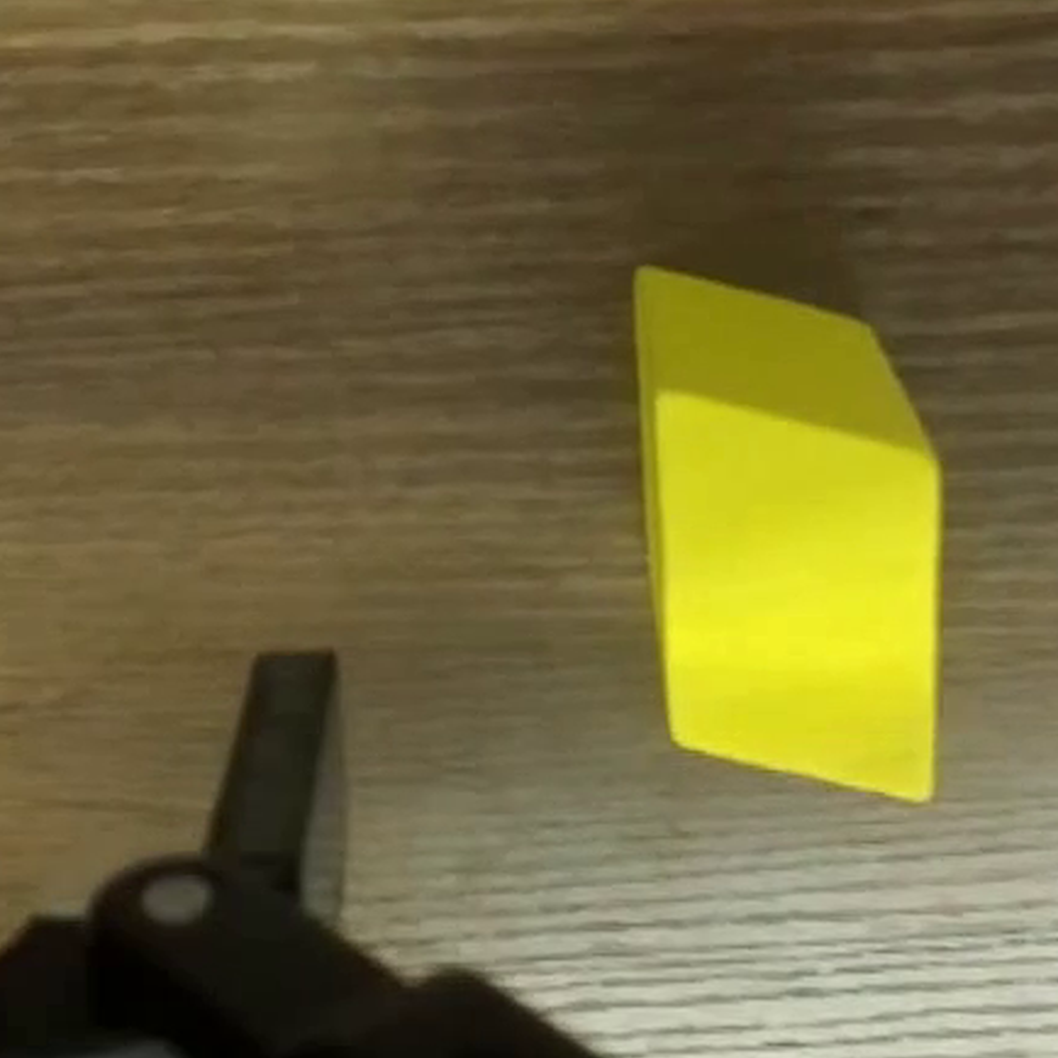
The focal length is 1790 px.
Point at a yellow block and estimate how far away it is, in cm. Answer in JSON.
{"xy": [791, 461], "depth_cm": 16.8}
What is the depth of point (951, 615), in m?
0.22
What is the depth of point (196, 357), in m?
0.21
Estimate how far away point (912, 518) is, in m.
0.17
